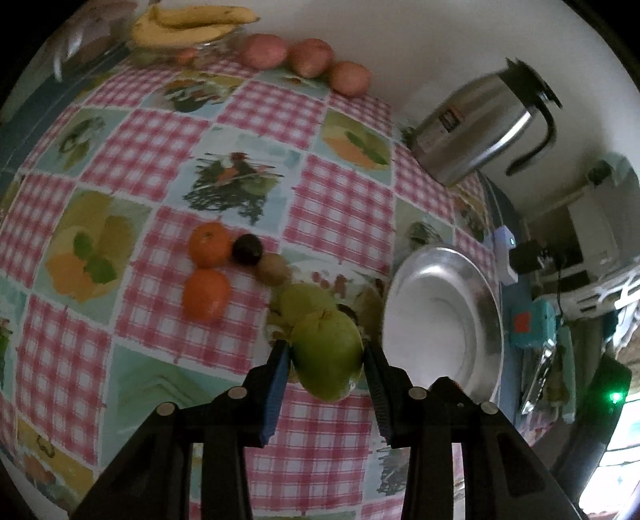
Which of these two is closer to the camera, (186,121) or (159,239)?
(159,239)

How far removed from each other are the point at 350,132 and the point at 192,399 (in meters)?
0.37

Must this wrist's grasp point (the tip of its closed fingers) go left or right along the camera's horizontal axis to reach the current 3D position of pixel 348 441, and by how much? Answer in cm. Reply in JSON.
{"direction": "right", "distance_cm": 2.3}

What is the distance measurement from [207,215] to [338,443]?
240 mm

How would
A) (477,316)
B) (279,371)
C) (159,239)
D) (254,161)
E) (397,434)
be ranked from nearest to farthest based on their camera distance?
(397,434) < (279,371) < (159,239) < (254,161) < (477,316)

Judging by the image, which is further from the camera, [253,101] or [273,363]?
[253,101]

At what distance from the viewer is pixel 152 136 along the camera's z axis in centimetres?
19.0

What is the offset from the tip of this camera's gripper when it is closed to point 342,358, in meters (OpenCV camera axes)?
(0.009, 0.002, -0.016)

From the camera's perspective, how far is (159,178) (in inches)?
7.36

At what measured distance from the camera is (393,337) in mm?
243

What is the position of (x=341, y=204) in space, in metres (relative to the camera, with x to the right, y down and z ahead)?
(0.019, -0.085, 0.263)

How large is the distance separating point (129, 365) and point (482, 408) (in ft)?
0.73

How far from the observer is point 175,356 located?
161 millimetres

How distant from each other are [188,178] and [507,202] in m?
0.71

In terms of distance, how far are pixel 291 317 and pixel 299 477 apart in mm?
145

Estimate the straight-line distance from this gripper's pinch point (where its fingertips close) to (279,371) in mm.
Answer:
39

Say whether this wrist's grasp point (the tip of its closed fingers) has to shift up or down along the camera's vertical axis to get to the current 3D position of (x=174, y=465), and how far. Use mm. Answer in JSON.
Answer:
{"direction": "down", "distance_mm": 16}

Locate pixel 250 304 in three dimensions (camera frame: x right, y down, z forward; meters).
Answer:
(-0.061, 0.019, 0.198)

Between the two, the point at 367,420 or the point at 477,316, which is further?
the point at 477,316

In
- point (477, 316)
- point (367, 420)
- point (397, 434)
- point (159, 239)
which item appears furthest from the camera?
point (477, 316)

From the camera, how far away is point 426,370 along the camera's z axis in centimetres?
25.2

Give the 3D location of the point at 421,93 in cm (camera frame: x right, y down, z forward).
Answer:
(19.1, -37.0, 34.9)

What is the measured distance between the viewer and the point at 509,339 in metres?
0.35

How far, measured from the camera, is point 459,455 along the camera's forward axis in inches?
9.24

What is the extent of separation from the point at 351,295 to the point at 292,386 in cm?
10.3

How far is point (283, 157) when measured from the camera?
0.25 m

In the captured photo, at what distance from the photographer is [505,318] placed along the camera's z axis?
1.171 feet
